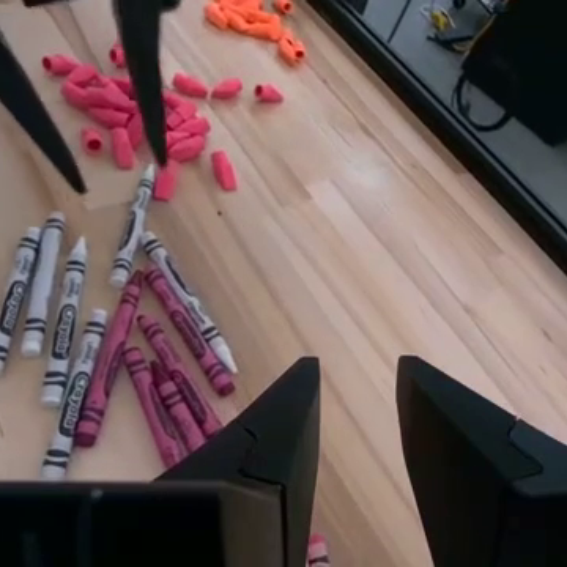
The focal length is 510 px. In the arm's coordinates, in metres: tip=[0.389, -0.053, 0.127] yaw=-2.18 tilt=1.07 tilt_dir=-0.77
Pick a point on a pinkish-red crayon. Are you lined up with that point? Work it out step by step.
Pinkish-red crayon: at (172, 400)
Where the gripper would land, going straight down: (246, 532)
Gap right in the image: about -0.039 m
Gap up in the image: about 0.049 m
Image right, in the arm's axes = (cos(yaw), sin(yaw)) = (cos(-2.18), sin(-2.18)) = (-0.572, -0.820)
Image up, in the arm's axes = (-sin(yaw), cos(yaw)) = (0.820, -0.572)
Move = gap right * image right + gap up * image up = -0.039 * (-0.572, -0.820) + 0.049 * (0.820, -0.572) = (0.062, 0.004) m
Target = tip + move = (0.389, -0.053) + (0.062, 0.004) = (0.451, -0.049) m
Distance to move = sqrt(0.062^2 + 0.004^2) = 0.062 m
Lined up (within 0.02 m)? 0.062 >= 0.02, so no
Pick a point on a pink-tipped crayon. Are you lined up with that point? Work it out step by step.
Pink-tipped crayon: at (148, 325)
Where the gripper would land, going straight down: (246, 532)
Gap right in the image: about -0.056 m
Gap up in the image: about 0.088 m
Image right, in the arm's axes = (cos(yaw), sin(yaw)) = (cos(-2.18), sin(-2.18)) = (-0.572, -0.820)
Image up, in the arm's axes = (-sin(yaw), cos(yaw)) = (0.820, -0.572)
Move = gap right * image right + gap up * image up = -0.056 * (-0.572, -0.820) + 0.088 * (0.820, -0.572) = (0.104, -0.004) m
Target = tip + move = (0.389, -0.053) + (0.104, -0.004) = (0.493, -0.057) m
Distance to move = sqrt(0.104^2 + (-0.004)^2) = 0.104 m
Lined up (within 0.02 m)? 0.104 >= 0.02, so no
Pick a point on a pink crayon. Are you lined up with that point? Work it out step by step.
Pink crayon: at (109, 355)
Where the gripper would land, going straight down: (246, 532)
Gap right in the image: about -0.070 m
Gap up in the image: about 0.067 m
Image right, in the arm's axes = (cos(yaw), sin(yaw)) = (cos(-2.18), sin(-2.18)) = (-0.572, -0.820)
Image up, in the arm's axes = (-sin(yaw), cos(yaw)) = (0.820, -0.572)
Move = gap right * image right + gap up * image up = -0.070 * (-0.572, -0.820) + 0.067 * (0.820, -0.572) = (0.095, 0.019) m
Target = tip + move = (0.389, -0.053) + (0.095, 0.019) = (0.484, -0.034) m
Distance to move = sqrt(0.095^2 + 0.019^2) = 0.097 m
Lined up (within 0.02 m)? 0.097 >= 0.02, so no
